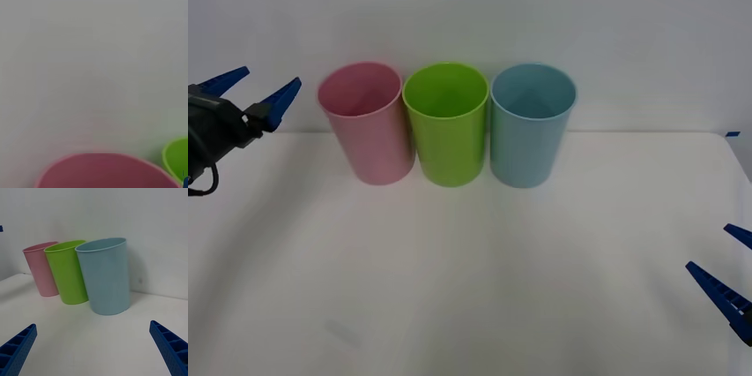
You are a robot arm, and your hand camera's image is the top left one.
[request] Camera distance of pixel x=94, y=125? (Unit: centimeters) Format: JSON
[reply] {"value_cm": 36.8}
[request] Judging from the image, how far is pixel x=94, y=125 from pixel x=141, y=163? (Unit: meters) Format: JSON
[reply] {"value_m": 0.077}
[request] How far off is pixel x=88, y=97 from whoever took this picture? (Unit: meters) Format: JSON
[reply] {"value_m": 0.350}
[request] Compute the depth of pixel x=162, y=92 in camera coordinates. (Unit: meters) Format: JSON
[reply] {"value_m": 0.395}
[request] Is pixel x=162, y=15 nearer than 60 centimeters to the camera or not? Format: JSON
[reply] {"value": true}
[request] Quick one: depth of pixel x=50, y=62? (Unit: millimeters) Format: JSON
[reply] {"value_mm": 315}
